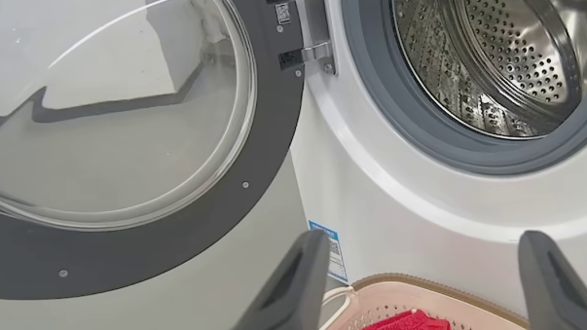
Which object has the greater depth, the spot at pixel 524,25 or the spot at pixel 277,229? That's the spot at pixel 277,229.
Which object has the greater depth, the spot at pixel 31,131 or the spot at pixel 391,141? That's the spot at pixel 391,141.
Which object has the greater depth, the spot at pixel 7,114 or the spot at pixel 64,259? That's the spot at pixel 64,259.
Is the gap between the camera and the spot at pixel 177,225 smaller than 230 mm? No
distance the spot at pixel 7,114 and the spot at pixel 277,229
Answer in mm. It's about 622 mm.
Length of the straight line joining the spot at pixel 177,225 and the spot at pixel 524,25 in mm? It comes to 571 mm.
